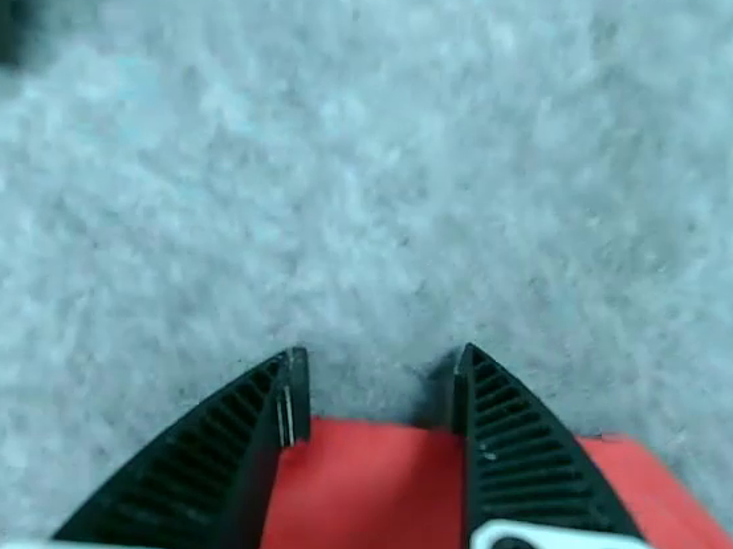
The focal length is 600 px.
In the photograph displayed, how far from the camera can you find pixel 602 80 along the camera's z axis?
0.130 meters

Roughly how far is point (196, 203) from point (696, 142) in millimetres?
110

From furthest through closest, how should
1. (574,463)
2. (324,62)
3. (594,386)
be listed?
(594,386), (324,62), (574,463)

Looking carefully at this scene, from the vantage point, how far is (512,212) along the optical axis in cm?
13.5

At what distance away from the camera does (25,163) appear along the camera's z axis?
4.38 inches

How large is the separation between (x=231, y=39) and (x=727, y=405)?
0.151 metres

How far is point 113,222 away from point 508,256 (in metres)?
0.085

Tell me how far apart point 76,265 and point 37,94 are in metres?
0.033

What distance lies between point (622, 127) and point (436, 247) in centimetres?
4.7

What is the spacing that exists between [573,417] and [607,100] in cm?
7.7

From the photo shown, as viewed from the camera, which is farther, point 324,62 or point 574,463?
point 324,62

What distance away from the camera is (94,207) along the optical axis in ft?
0.382

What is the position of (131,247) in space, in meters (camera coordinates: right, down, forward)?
(-0.048, -0.006, 0.120)

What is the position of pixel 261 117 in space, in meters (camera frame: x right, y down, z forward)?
(-0.021, -0.031, 0.118)

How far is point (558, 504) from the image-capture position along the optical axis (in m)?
0.087

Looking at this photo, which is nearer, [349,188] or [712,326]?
[349,188]

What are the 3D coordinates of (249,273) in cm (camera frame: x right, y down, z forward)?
(-2.5, 0.0, 12.7)

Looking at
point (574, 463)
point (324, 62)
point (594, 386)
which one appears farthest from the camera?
point (594, 386)

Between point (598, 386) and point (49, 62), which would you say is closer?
point (49, 62)

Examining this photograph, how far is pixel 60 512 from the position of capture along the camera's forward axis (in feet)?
0.436

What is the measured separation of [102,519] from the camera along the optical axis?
0.081 metres

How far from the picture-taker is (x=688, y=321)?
153mm

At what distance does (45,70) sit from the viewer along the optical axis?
10.7 centimetres
